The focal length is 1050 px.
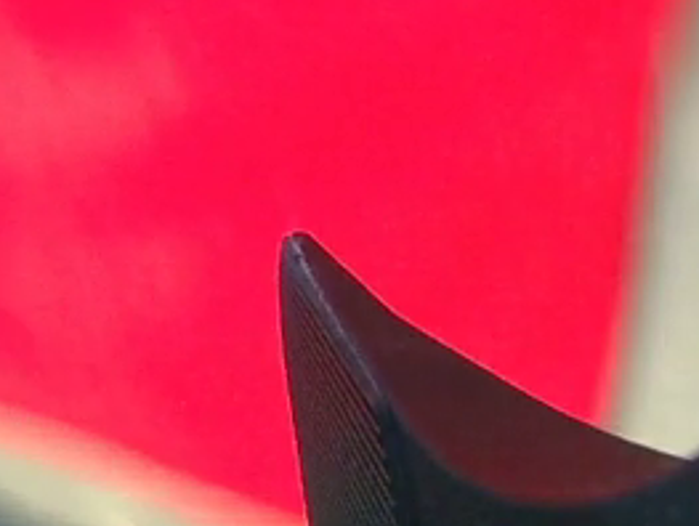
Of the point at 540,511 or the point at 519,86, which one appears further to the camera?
the point at 519,86

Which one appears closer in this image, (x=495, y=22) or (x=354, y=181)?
(x=495, y=22)

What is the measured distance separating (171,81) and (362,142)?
57mm

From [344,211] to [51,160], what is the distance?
3.76 inches

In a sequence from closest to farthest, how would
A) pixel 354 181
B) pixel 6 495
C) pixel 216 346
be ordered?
pixel 354 181 → pixel 216 346 → pixel 6 495

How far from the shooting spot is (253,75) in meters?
0.27

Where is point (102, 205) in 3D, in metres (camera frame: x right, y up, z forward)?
(-0.074, 0.017, 0.306)

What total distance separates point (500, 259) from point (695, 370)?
0.161 ft

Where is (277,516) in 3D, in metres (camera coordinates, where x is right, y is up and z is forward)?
(-0.022, -0.074, 0.321)

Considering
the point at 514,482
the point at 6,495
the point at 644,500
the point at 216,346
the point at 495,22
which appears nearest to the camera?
the point at 644,500

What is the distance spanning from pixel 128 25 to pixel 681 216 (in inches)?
5.80

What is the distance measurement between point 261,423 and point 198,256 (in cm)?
5.2

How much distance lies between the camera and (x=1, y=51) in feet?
0.98

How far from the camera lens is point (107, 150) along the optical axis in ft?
0.98

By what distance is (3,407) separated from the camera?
0.35 meters

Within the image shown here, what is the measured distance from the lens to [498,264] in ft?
0.85

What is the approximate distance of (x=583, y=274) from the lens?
0.26m

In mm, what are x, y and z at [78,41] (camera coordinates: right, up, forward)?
(-77, 63, 288)

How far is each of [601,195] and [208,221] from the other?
10.5 centimetres

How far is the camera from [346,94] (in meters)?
0.26

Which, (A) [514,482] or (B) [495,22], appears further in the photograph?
(B) [495,22]

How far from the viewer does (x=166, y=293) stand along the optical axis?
12.11 inches

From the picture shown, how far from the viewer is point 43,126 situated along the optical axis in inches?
11.95
